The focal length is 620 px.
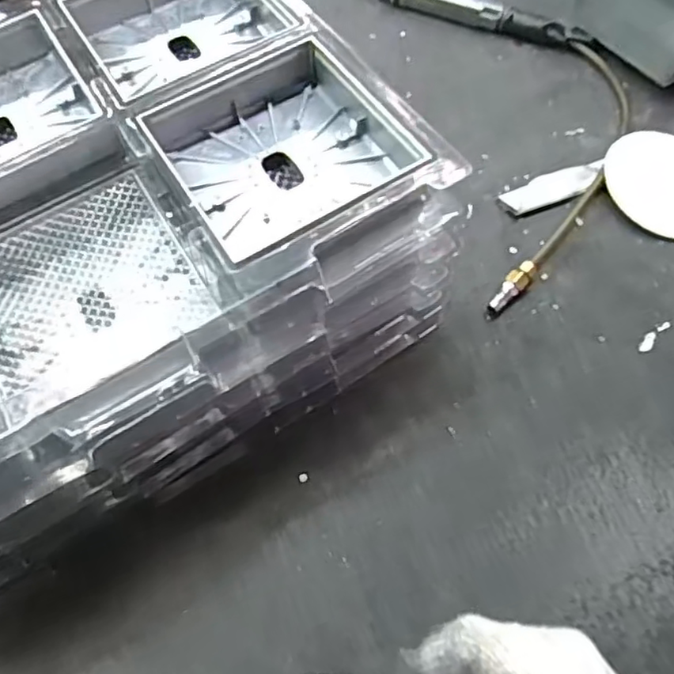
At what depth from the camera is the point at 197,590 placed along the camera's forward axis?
44.1 centimetres

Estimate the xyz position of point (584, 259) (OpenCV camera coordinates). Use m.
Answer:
(0.215, -0.070, 0.546)

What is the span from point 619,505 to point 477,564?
0.111m

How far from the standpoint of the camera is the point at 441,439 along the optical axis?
0.483 meters

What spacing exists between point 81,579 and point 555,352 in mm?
402

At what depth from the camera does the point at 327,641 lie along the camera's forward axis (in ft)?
1.402

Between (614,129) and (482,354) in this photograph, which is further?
(614,129)

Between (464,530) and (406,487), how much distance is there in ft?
0.162

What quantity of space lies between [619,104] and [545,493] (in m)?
0.415

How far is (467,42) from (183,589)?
0.622 metres

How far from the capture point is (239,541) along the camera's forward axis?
455mm

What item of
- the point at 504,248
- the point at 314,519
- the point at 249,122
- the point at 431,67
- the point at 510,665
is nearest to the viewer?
the point at 510,665

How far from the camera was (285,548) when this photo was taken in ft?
1.488

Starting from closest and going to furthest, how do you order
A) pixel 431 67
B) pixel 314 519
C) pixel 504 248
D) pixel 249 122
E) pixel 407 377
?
1. pixel 249 122
2. pixel 314 519
3. pixel 407 377
4. pixel 504 248
5. pixel 431 67

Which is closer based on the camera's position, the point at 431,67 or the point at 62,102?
the point at 62,102

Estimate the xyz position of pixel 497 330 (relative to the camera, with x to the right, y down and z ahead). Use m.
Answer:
(0.134, -0.007, 0.524)

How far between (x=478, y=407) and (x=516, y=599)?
0.446ft

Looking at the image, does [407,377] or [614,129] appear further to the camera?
[614,129]

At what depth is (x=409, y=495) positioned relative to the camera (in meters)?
0.464

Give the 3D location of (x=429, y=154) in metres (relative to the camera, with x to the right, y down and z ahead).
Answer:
(0.054, -0.108, 0.358)

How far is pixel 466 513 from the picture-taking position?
0.460m

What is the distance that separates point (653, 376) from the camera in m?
0.506

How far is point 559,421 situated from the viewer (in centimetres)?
49.0
